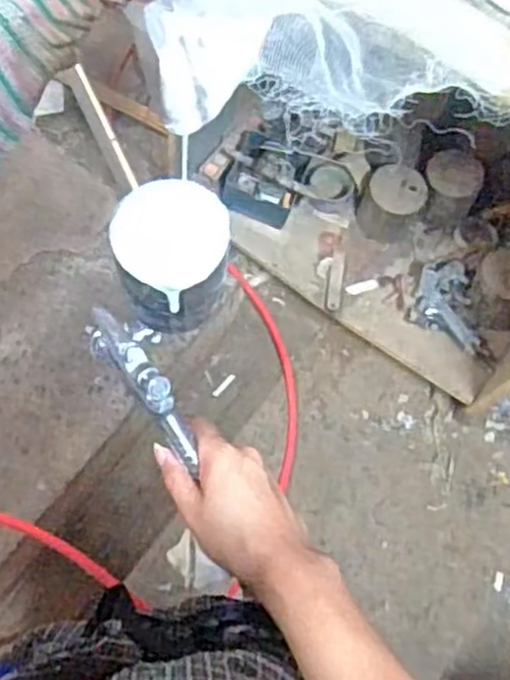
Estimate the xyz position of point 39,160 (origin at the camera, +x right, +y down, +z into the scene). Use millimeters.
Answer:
(-410, -341, 1394)

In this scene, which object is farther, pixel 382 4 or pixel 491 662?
pixel 491 662

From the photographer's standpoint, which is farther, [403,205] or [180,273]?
[403,205]

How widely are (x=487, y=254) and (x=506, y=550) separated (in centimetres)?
53.1

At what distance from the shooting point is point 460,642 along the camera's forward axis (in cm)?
137.9

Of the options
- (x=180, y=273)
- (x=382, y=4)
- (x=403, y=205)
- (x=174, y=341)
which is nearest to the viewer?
(x=180, y=273)

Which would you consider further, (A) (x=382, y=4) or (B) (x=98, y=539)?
(B) (x=98, y=539)

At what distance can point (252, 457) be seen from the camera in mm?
533

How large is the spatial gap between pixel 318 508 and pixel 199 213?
3.380ft

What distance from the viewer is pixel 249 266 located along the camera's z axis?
1576 millimetres

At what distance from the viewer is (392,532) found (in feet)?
4.706

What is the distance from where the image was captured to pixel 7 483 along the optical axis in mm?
1197

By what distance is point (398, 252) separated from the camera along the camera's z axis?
1519 millimetres

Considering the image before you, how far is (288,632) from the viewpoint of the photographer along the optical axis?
46.9 centimetres

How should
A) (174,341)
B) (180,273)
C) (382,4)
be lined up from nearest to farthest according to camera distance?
1. (180,273)
2. (382,4)
3. (174,341)

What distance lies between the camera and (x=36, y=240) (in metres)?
1.333

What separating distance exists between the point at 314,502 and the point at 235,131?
2.368 feet

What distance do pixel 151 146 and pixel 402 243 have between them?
0.587m

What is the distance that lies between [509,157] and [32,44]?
1.330 metres

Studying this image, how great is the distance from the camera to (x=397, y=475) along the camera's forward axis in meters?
1.472

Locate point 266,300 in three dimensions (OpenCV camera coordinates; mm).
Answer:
(23, -83, 1569)

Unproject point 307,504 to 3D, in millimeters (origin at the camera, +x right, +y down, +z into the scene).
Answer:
(92, 294, 1430)

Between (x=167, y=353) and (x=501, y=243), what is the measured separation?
0.682m
